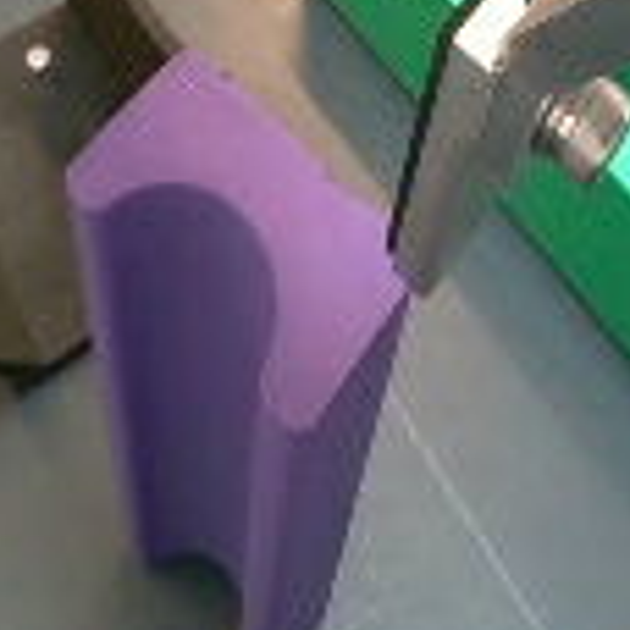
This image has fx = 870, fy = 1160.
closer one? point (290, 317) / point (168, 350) point (290, 317)
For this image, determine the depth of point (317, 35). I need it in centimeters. 38.1
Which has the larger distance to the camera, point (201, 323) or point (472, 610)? point (472, 610)
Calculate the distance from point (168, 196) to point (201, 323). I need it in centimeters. 3.3
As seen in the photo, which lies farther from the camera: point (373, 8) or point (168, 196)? point (373, 8)
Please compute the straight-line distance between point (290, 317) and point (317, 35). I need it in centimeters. 25.0
